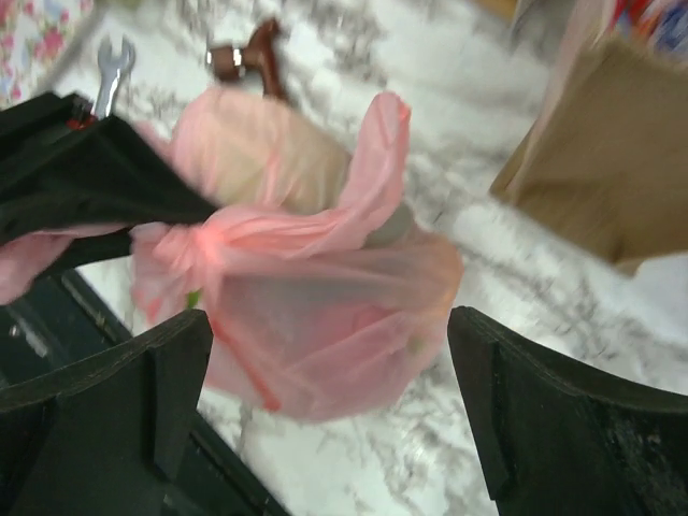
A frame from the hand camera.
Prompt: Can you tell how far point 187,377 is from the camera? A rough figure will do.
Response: It's 12 centimetres away.

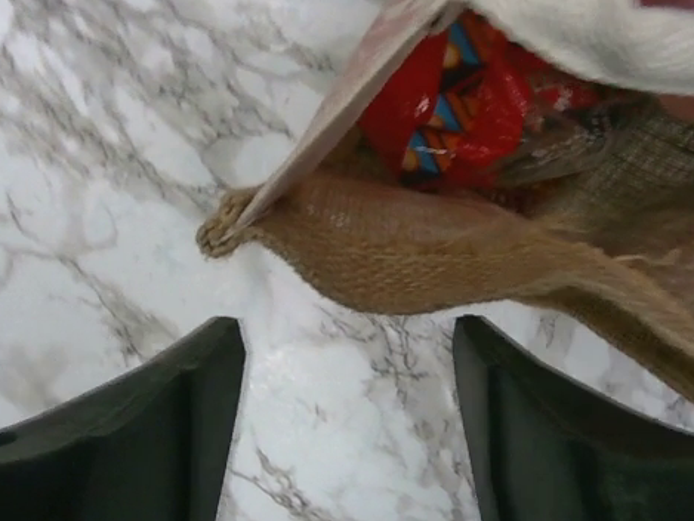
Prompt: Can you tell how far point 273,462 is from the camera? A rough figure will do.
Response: It's 40 centimetres away.

